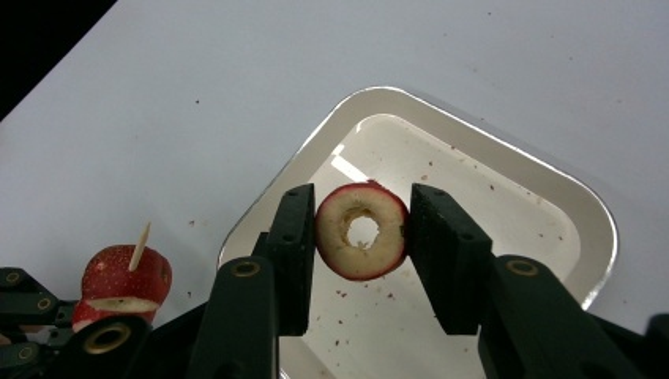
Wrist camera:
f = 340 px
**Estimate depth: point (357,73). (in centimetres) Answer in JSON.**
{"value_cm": 22.8}

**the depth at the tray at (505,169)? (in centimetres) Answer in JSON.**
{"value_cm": 16.8}

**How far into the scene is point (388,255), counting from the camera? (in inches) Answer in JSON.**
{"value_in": 3.2}

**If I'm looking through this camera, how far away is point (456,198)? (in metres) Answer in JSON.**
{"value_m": 0.175}

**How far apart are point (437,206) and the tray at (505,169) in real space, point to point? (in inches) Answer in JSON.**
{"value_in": 4.2}

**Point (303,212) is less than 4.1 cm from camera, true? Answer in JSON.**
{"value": false}

